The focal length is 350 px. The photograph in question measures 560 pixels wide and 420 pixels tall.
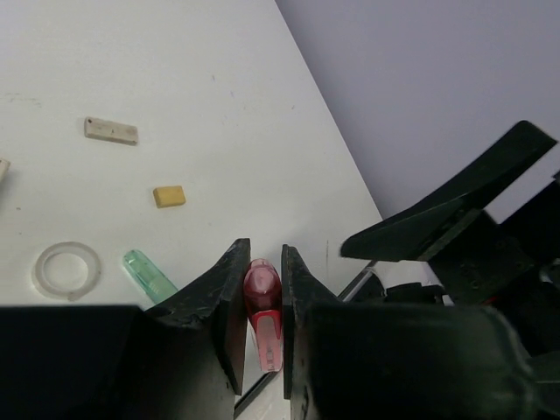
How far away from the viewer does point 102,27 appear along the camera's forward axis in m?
0.421

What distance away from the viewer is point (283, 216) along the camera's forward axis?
53.6cm

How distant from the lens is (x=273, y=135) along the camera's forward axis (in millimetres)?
584

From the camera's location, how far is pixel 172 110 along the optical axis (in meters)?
0.454

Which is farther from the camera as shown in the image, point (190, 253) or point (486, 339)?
point (190, 253)

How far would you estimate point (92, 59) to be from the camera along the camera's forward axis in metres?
0.398

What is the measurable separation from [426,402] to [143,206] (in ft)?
1.286

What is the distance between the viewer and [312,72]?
0.786 m

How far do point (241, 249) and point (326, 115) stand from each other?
65.0 centimetres

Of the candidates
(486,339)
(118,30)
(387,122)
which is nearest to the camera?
(486,339)

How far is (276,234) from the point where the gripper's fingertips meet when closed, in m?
0.363

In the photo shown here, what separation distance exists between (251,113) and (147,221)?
270 millimetres

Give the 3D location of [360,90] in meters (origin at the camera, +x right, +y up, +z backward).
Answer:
(0.172, 0.264, -0.737)

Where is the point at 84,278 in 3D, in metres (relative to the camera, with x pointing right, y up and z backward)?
(-0.182, -0.061, -0.318)

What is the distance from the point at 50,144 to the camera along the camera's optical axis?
0.336m

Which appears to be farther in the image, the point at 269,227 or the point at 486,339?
the point at 269,227

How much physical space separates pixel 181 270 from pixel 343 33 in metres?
0.603

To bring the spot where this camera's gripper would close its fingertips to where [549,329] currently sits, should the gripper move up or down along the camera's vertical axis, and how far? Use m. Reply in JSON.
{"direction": "down", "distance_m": 0.045}

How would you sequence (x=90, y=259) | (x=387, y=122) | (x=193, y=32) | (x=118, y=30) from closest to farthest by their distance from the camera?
1. (x=90, y=259)
2. (x=118, y=30)
3. (x=193, y=32)
4. (x=387, y=122)

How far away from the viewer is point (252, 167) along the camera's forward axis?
523 millimetres

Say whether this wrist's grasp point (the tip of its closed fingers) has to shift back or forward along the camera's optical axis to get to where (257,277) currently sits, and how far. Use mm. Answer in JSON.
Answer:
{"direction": "back", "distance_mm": 41}

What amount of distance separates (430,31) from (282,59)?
279mm

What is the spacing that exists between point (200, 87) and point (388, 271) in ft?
1.601

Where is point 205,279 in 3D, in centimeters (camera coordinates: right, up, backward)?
(-2.2, -1.9, -10.0)

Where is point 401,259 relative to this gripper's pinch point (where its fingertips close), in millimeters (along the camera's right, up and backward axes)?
(81, -12, -62)

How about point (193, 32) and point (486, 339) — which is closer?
point (486, 339)

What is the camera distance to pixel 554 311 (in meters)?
0.179
